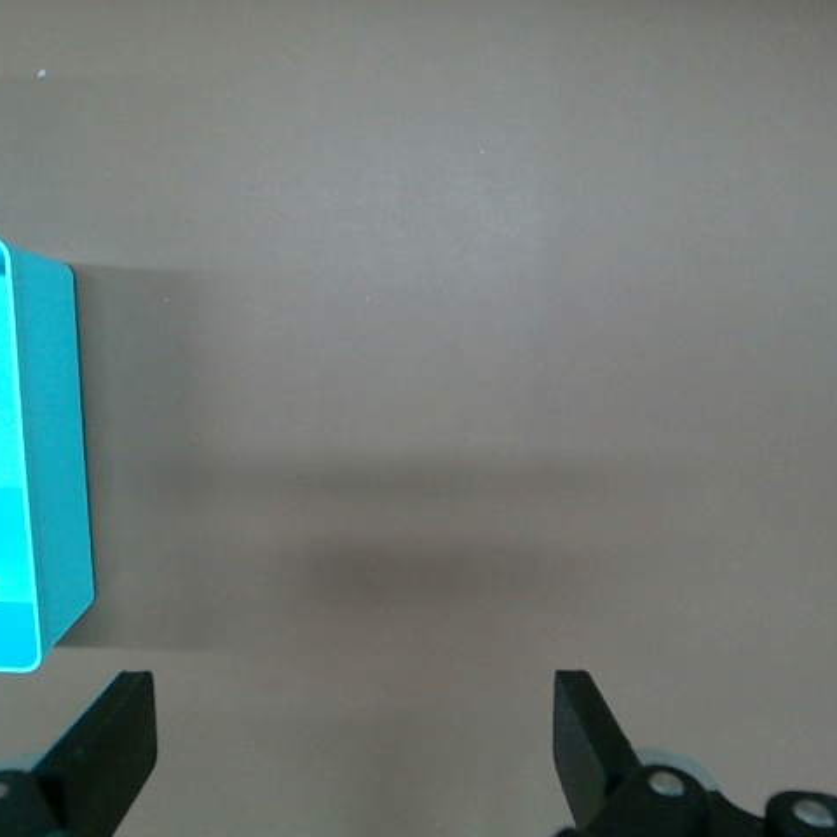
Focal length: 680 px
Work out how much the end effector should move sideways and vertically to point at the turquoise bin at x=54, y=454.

Left: 261 millimetres; up: 8 millimetres

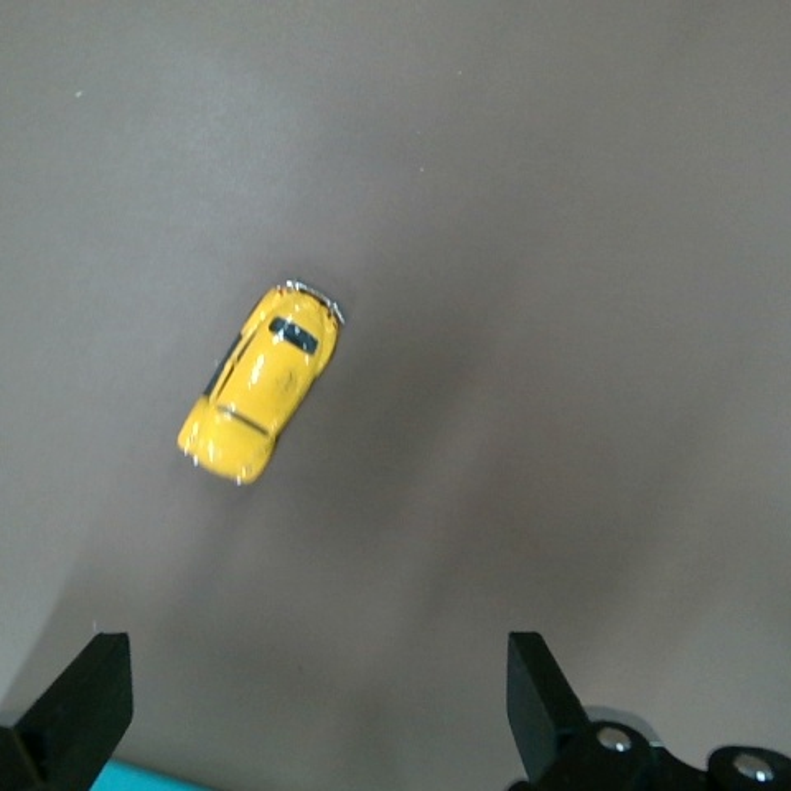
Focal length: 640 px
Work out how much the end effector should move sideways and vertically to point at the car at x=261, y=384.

Left: 40 millimetres; up: 57 millimetres

